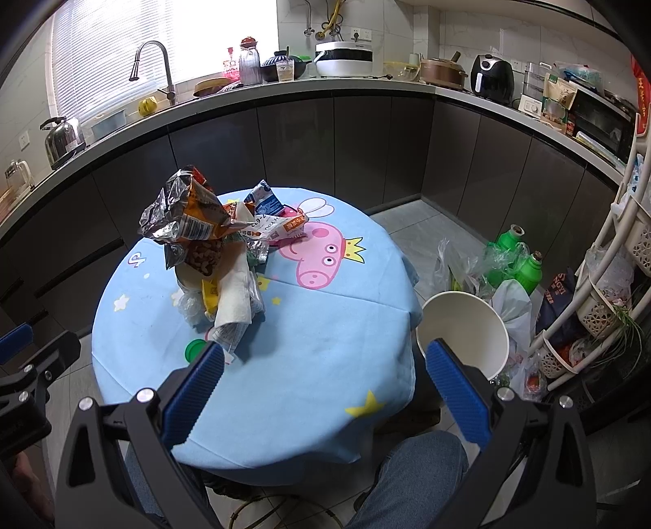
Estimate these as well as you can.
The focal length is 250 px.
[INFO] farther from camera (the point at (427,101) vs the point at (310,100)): point at (427,101)
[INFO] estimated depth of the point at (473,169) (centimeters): 112.6
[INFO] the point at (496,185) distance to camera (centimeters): 103.9
